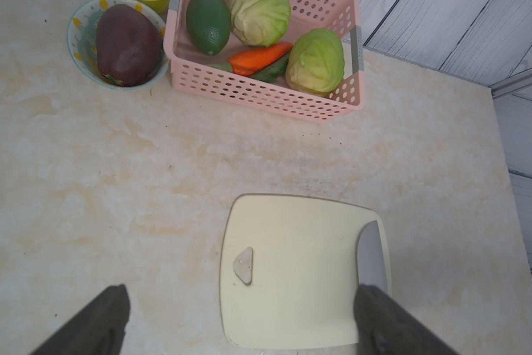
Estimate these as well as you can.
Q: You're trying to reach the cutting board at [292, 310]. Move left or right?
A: right
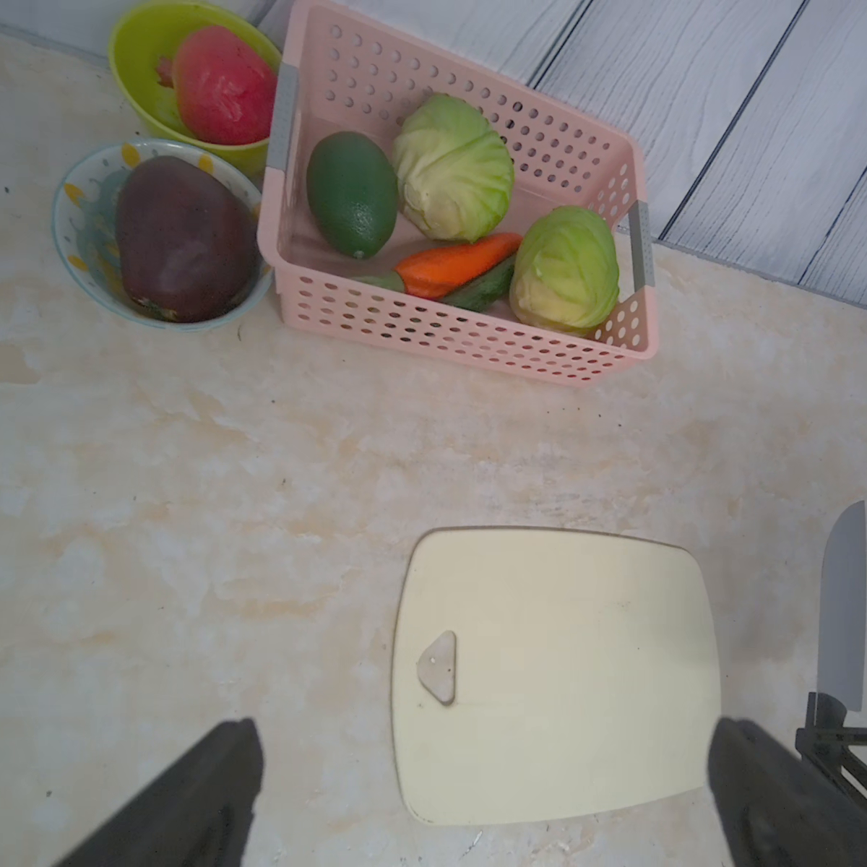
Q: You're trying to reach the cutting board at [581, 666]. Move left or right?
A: right
